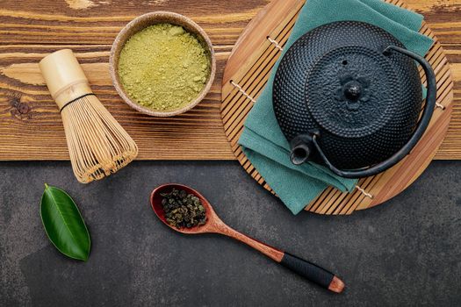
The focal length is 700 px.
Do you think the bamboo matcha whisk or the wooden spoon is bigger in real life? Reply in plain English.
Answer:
The bigger one is the wooden spoon.
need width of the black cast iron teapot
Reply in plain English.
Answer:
I'd say 135 millimeters.
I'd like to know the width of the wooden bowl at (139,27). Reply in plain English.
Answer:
About 100 millimeters.
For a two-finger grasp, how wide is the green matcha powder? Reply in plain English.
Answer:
86 millimeters
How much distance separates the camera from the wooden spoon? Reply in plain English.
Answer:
The camera is 700 millimeters from the wooden spoon.
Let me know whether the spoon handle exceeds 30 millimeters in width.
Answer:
nope
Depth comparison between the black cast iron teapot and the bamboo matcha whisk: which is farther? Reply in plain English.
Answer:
Looks like the bamboo matcha whisk.
